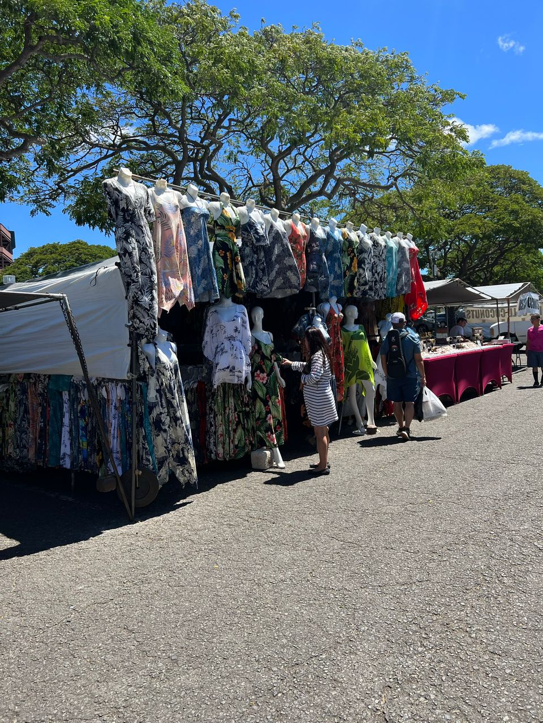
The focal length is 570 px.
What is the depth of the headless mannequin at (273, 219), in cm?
674.2
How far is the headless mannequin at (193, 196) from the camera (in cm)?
581.2
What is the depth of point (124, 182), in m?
5.00
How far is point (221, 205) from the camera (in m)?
6.15
